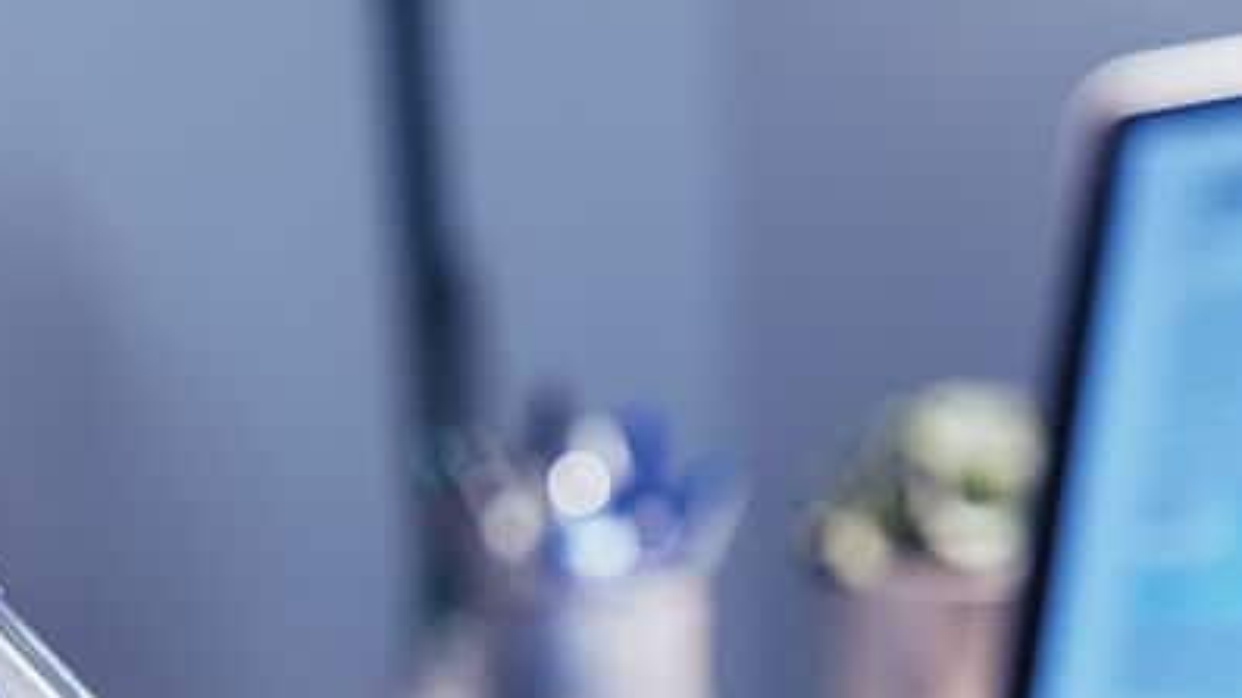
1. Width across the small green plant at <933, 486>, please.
8.9 cm
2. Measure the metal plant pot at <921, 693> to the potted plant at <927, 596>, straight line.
3.5 cm
